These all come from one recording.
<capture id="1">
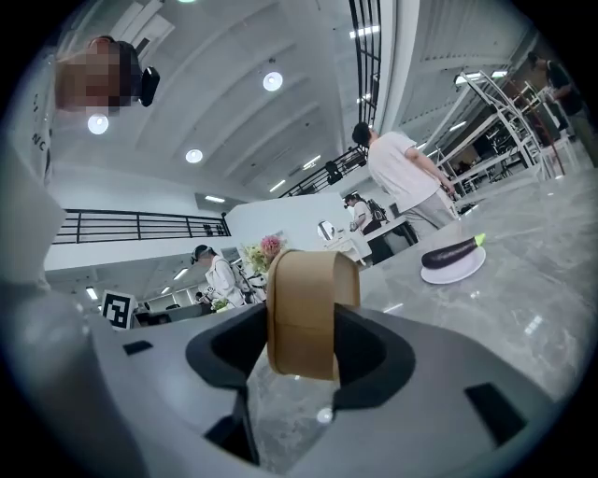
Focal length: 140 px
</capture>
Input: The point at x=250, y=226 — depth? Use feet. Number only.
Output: 13.8
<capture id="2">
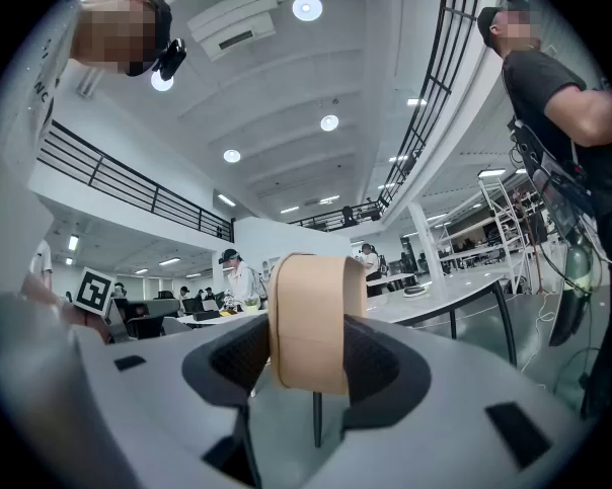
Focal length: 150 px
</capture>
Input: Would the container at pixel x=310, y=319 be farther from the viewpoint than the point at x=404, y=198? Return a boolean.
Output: false
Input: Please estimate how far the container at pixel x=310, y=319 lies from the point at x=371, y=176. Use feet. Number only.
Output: 20.3
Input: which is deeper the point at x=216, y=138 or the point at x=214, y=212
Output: point at x=214, y=212
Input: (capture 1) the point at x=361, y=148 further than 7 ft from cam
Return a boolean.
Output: true
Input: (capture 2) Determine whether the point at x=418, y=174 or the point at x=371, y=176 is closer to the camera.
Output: point at x=418, y=174
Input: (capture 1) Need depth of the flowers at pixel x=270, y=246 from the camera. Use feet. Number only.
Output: 1.5
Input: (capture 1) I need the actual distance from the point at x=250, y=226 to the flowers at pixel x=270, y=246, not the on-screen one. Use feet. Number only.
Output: 13.1
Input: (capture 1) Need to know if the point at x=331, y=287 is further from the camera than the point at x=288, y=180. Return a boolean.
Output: false
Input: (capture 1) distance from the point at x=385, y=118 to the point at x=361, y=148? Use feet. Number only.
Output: 7.8
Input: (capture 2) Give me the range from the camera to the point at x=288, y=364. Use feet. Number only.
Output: 0.3
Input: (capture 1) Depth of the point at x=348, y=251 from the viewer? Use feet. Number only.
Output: 10.6
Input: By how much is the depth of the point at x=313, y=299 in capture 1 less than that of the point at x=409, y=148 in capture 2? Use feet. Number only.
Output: 8.9
